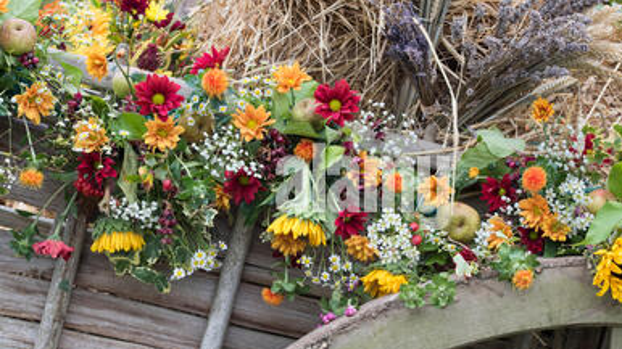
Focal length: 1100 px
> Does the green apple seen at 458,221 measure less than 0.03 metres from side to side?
nope
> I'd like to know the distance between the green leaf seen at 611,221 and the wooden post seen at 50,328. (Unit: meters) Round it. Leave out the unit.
1.0
